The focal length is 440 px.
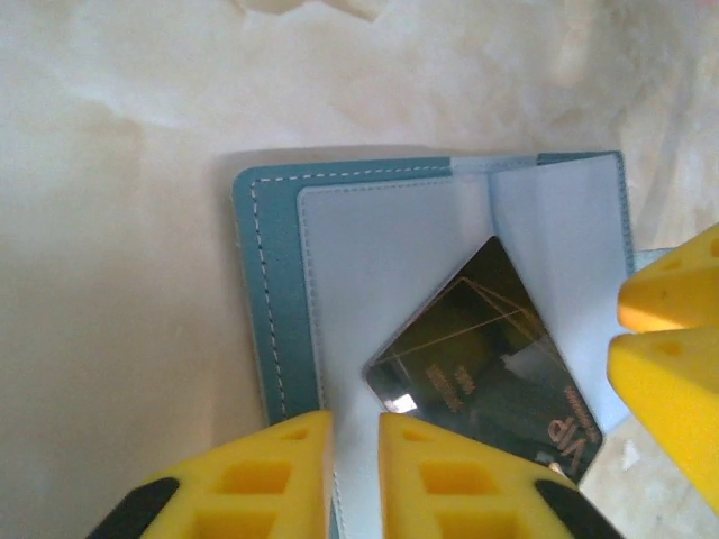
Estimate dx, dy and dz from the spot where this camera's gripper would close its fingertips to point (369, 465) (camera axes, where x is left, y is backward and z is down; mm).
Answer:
(-3, -10, 11)

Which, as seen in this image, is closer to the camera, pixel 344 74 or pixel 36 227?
pixel 36 227

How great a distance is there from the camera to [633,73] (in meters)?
0.189

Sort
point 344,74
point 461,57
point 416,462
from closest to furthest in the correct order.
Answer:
point 416,462, point 344,74, point 461,57

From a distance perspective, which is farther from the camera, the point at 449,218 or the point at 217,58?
the point at 449,218

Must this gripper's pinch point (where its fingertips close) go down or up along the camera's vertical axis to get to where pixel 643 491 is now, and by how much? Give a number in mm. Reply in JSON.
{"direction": "down", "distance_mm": 61}

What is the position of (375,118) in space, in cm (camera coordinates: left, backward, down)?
(-0.6, -11.0, -3.9)

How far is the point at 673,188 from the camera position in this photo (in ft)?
0.693

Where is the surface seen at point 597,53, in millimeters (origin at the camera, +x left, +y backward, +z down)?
(-96, -172, -87)

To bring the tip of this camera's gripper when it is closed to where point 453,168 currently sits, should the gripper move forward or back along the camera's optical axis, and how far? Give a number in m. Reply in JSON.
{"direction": "forward", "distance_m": 0.021}

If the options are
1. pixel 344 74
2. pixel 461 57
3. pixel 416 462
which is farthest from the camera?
pixel 461 57

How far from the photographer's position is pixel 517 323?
12.3 centimetres

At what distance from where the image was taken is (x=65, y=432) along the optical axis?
0.073m

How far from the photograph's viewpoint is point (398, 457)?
0.233 ft

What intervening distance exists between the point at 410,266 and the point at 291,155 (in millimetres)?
37

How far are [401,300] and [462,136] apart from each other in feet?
0.183

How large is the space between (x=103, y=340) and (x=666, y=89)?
0.254m

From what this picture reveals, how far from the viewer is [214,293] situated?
0.087 metres

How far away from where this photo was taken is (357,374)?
9.8cm

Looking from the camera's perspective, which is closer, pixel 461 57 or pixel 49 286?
pixel 49 286

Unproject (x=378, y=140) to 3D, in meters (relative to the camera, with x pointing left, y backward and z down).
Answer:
(-0.006, -0.110, -0.033)

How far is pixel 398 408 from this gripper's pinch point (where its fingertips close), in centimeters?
1.3

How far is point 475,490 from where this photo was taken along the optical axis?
72mm

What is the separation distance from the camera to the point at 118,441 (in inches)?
3.04

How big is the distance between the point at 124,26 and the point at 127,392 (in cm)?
6.5

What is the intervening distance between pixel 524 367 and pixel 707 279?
0.050 meters

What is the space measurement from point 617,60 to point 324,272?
0.559 ft
